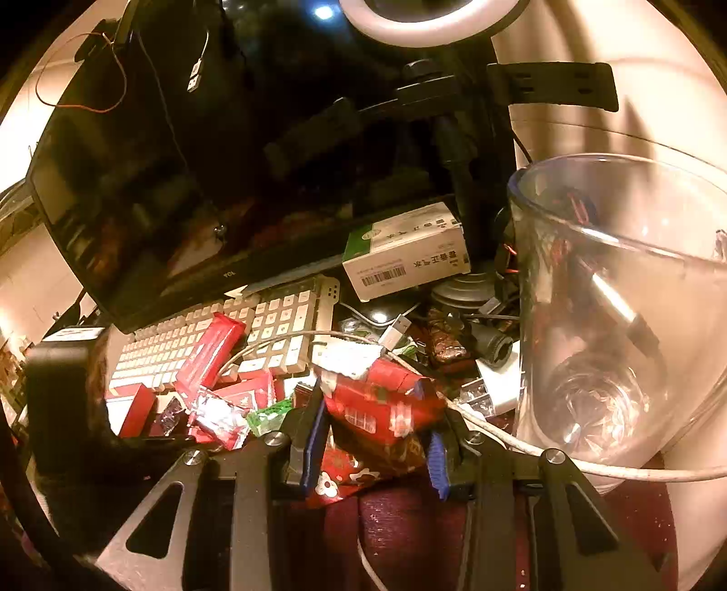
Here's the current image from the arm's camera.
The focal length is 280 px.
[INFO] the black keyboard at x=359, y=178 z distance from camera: not in view
[INFO] camera range to the keyboard at x=273, y=328: 275 mm
[INFO] line length the spot at x=269, y=364 to the spot at x=319, y=190: 175 mm
